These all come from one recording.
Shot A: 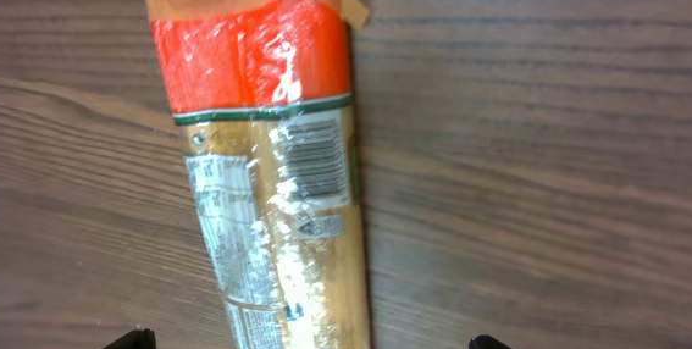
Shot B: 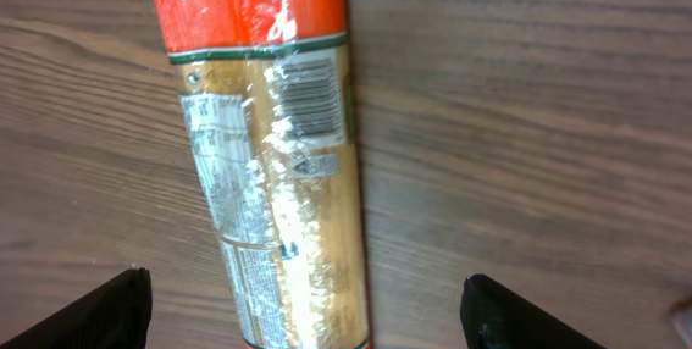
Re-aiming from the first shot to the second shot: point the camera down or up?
Down
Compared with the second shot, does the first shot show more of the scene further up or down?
Up
